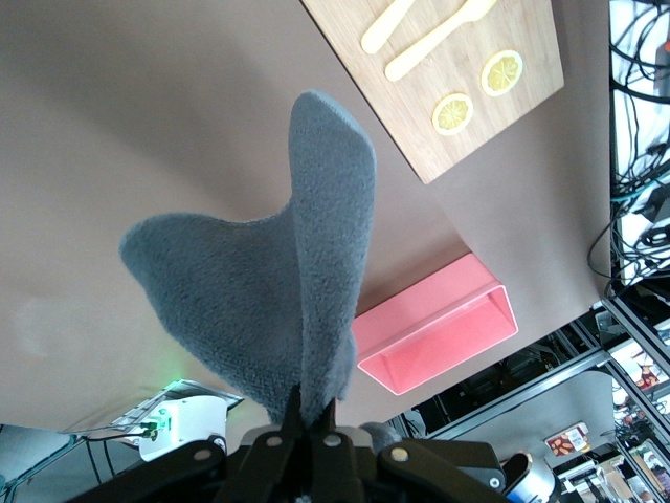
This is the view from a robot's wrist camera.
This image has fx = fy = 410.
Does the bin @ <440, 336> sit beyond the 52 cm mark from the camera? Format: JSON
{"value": true}
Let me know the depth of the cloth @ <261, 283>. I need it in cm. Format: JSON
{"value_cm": 18.0}
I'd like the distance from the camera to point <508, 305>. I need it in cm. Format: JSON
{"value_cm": 84.9}
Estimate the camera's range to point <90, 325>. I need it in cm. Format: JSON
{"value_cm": 65.2}
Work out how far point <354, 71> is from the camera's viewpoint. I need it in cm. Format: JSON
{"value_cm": 47.7}
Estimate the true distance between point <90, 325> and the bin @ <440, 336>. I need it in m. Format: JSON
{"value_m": 0.743}
